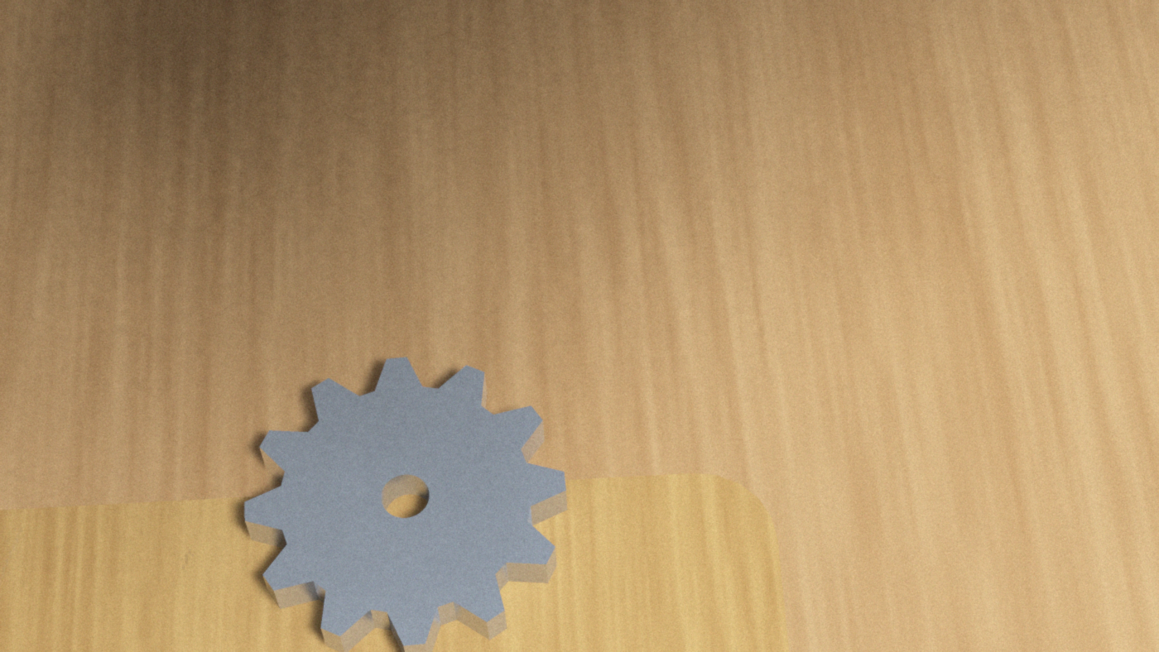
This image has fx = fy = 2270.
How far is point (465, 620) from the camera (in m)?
0.35
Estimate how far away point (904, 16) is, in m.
0.42
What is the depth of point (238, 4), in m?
0.42
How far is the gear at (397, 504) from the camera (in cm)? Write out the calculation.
Real size ≈ 5.1 cm
Endpoints: (244, 504), (566, 504)
Size in pixels = 566 − 244 = 322 px
Depth = focal length × real size ÷ size in pixels = 2270 × 5.1 ÷ 322 = 36.0 cm
